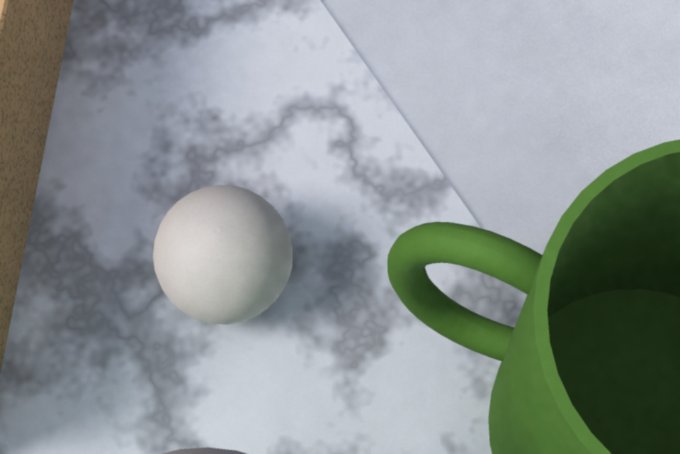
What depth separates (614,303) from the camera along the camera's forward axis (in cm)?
40.7

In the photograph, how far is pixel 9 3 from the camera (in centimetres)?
37.9

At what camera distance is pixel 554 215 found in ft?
1.385

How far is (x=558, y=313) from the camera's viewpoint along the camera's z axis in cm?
40.6

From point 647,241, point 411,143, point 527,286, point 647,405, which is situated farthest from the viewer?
point 411,143

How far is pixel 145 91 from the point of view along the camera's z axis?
437 millimetres

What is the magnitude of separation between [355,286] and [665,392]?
9.6 cm

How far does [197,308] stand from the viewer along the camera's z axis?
0.384 m

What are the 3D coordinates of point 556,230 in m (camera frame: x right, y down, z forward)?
(0.048, 0.001, 0.303)

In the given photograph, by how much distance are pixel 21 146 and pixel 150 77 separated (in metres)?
0.054

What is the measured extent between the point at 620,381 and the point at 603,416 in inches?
0.47

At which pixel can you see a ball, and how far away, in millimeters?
(222, 255), 376 millimeters

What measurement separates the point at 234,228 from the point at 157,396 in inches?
2.38

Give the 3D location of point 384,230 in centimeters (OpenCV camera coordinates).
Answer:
(1.4, 0.1, 42.0)

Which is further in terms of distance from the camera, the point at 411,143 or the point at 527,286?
the point at 411,143

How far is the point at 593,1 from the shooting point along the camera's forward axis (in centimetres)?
44.8

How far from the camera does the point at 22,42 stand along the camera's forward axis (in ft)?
1.296

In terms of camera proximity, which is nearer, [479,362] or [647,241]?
[647,241]
